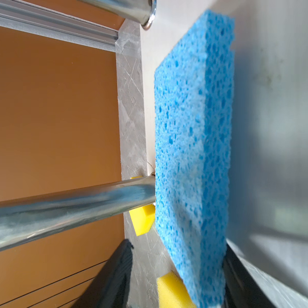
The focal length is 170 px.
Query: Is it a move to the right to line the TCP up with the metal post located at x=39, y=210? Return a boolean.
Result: False
